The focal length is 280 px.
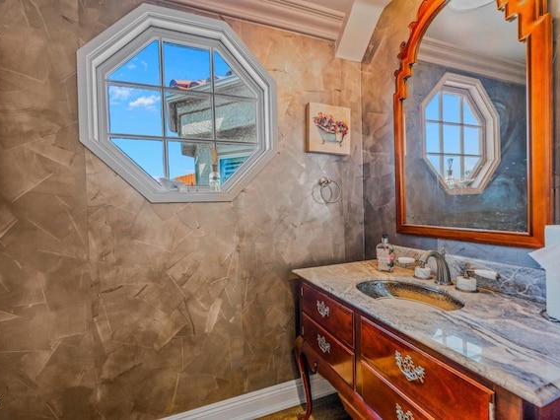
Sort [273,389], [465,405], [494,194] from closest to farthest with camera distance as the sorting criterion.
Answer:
[465,405]
[494,194]
[273,389]

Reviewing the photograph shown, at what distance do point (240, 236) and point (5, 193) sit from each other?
1151mm

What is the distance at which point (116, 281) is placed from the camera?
1.43m

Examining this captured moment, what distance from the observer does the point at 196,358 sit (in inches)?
62.9

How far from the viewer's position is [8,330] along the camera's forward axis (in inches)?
50.1

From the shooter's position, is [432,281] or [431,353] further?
[432,281]

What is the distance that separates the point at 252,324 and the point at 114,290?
0.81m

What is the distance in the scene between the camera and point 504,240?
122 cm

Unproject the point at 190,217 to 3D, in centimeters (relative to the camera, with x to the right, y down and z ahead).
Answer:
(-52, 4, 158)

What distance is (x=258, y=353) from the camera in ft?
5.72

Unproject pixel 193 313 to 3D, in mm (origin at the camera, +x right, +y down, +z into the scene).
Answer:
(-501, 596, 1585)

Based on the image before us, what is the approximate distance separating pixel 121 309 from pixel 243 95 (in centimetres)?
145

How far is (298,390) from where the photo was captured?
1846 mm

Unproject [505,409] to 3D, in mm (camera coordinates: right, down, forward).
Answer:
(523, 465, 659)

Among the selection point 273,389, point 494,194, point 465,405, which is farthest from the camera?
point 273,389

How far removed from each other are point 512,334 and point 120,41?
210 centimetres

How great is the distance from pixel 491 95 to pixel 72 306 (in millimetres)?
2236

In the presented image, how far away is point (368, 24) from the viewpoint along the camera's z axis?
185 centimetres

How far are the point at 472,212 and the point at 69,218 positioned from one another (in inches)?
78.1

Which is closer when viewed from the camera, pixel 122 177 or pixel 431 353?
pixel 431 353

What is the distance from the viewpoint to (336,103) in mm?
1945

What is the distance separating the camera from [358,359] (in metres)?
1.14

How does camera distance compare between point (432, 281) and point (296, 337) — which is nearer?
point (432, 281)
